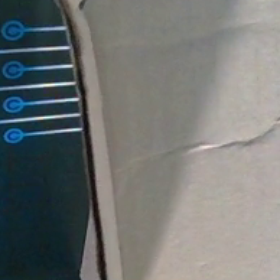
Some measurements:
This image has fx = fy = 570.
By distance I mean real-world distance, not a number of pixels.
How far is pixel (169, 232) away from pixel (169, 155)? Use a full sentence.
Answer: The actual distance between pixel (169, 232) and pixel (169, 155) is close to 1.6 centimetres.
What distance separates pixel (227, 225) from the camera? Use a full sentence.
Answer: From the viewpoint of this photo, pixel (227, 225) is 12.2 centimetres away.
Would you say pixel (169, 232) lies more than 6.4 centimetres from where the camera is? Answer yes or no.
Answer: yes
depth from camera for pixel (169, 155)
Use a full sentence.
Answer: The estimated depth of pixel (169, 155) from the camera is 11.8 centimetres.
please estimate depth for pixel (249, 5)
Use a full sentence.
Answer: The distance from the camera to pixel (249, 5) comes out to 12.5 centimetres.
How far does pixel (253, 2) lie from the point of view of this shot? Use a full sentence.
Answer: Looking through the camera, pixel (253, 2) is about 12.5 centimetres away.
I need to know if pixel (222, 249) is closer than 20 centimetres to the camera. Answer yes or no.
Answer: yes
